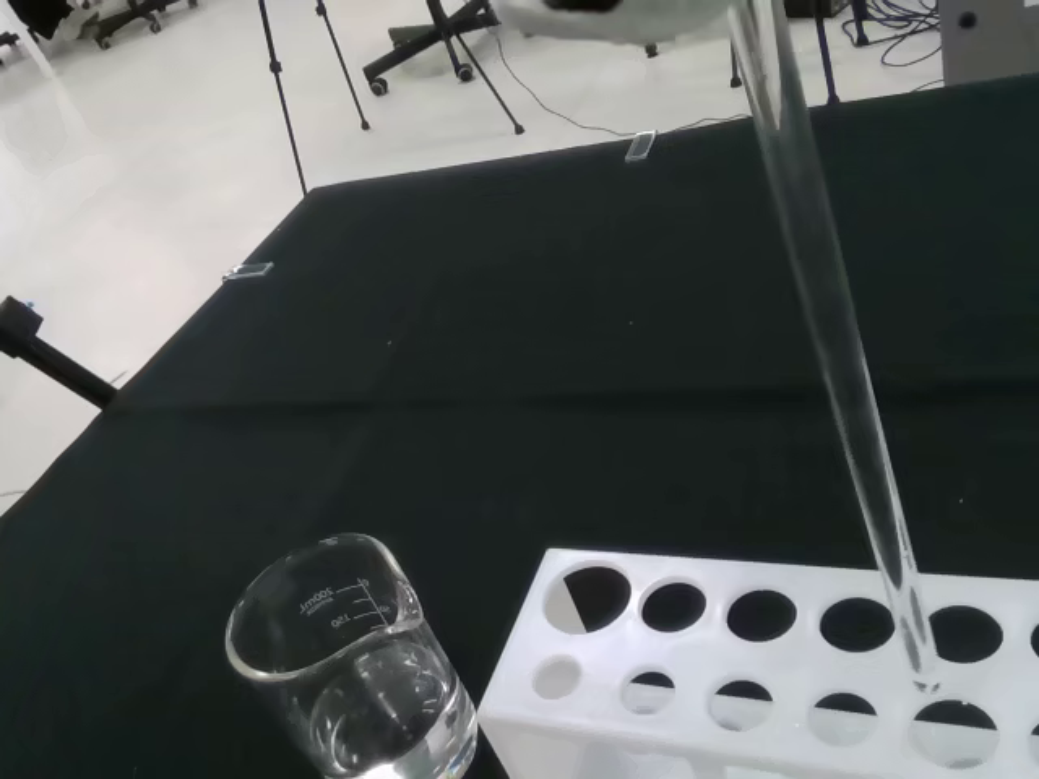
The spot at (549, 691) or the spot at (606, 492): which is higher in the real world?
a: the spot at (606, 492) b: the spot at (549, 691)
b
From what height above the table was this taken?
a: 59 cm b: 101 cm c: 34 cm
c
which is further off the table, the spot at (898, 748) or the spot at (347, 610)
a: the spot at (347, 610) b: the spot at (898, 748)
b
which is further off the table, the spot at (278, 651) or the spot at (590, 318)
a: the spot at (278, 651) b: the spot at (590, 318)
a
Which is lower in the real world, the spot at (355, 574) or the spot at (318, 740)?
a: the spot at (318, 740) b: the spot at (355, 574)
a
